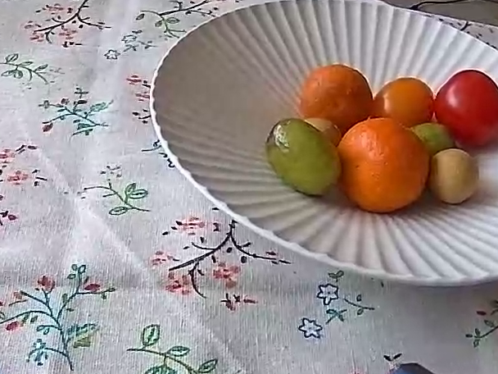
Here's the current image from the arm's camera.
- The orange located at (384,161) is where the green fruit located at (302,157) has to end up. Which way does it move, left or right?
= right
- Given that the tomato located at (470,105) won't move, must the white ribbed plate located at (229,79) go left or right to reach it?
= right
- Assess: is the green fruit located at (302,157) narrow enough for a finger spread of 60 mm? (Y/N)
= Y.
- From the orange located at (384,161), is the white ribbed plate located at (229,79) down or up in the frame?
= up
- For moving the white ribbed plate located at (229,79) to the green fruit located at (302,157), state the direction in the image: up or down.
= down
